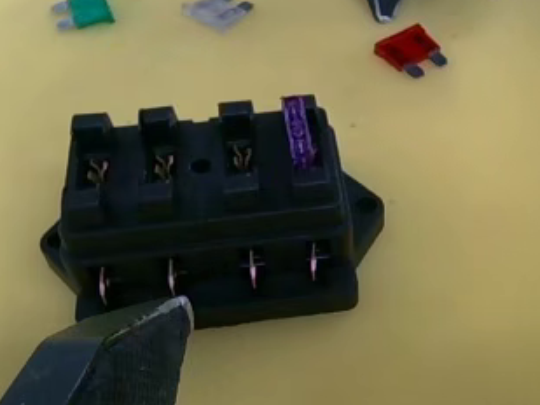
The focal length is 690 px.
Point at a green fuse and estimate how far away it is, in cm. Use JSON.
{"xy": [84, 9], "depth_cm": 22.0}
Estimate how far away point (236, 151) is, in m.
0.152
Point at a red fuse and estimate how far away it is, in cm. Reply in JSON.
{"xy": [409, 48], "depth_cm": 21.6}
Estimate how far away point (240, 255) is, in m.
0.149
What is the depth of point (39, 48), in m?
0.214
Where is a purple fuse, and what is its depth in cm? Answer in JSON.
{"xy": [301, 145], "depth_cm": 14.5}
